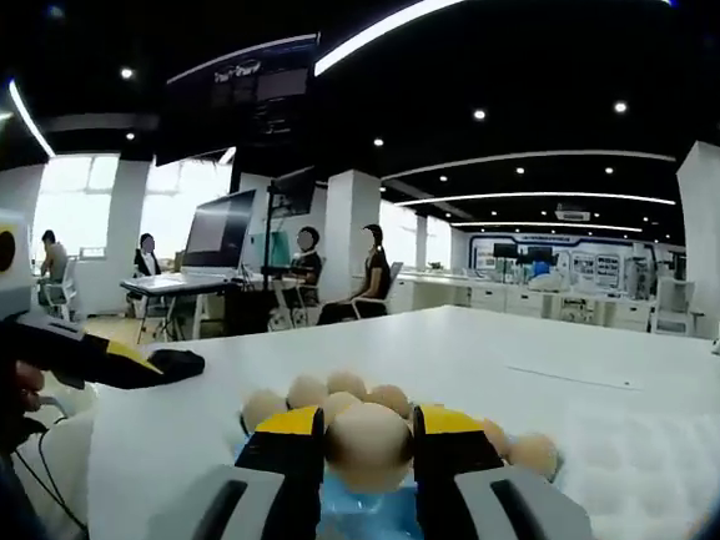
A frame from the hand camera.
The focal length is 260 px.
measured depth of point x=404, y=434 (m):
0.1
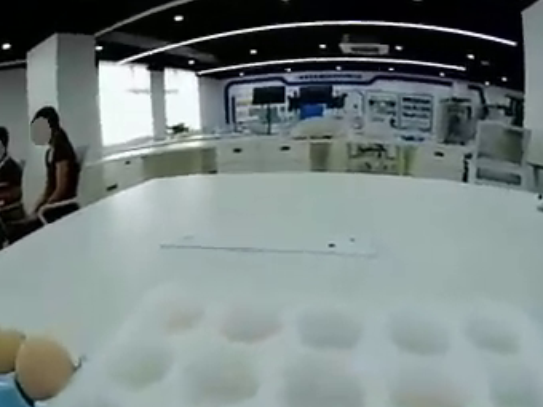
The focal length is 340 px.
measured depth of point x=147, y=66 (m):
5.8
